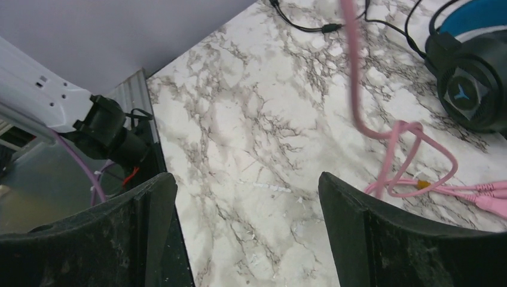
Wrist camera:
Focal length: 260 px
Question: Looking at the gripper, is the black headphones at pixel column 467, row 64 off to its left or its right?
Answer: Easy: right.

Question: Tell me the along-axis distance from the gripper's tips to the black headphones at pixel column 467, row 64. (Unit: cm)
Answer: Estimated 13.6 cm.

